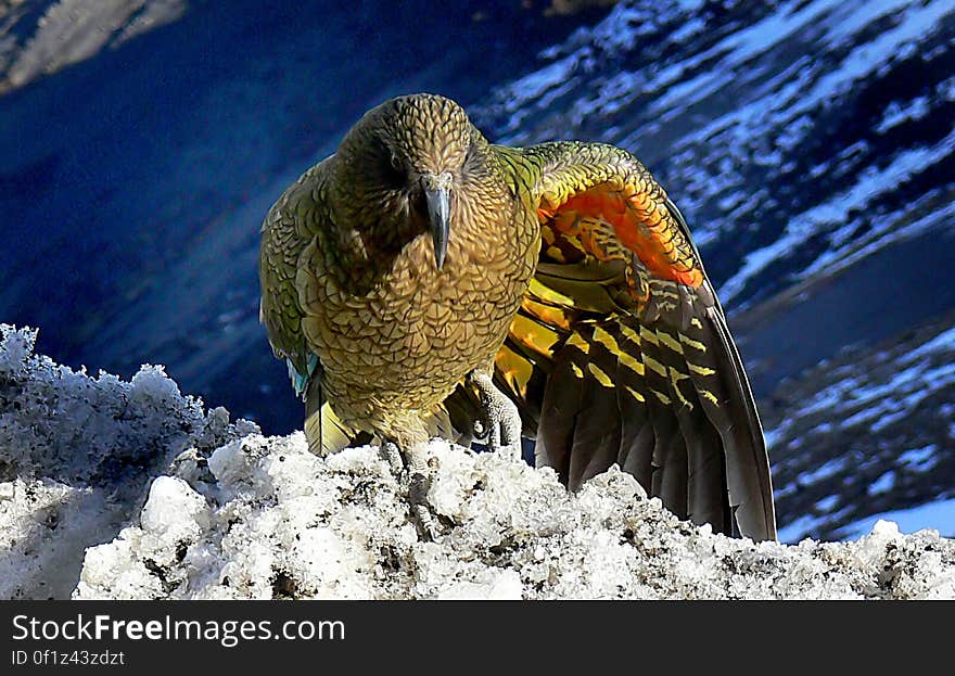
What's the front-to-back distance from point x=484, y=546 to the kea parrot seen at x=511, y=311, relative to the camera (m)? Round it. Approximately 0.13 meters
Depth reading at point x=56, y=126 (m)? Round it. Approximately 1.20 meters
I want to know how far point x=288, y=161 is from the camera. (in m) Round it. Approximately 1.20 meters
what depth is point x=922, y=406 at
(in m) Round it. Approximately 1.16 meters
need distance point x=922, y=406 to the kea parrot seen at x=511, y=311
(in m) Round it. Approximately 0.45 meters
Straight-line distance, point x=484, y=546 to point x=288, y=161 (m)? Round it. Approximately 0.54 meters
